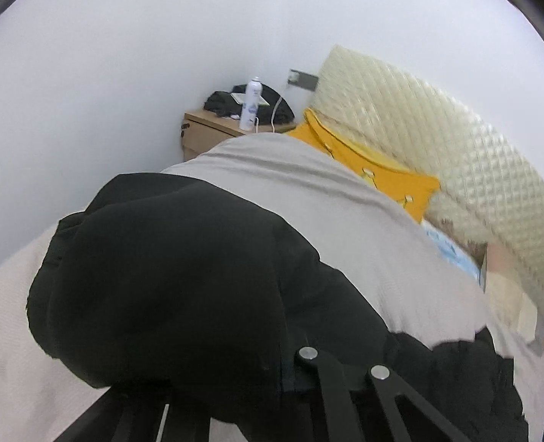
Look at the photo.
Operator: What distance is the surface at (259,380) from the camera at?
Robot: 0.063 meters.
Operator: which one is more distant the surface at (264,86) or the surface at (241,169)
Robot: The surface at (264,86).
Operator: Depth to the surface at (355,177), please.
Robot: 0.656 meters.
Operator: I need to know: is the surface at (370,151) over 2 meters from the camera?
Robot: No.
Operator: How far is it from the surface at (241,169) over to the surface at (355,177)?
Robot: 0.332 meters.
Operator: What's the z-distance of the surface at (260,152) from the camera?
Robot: 0.688 meters.
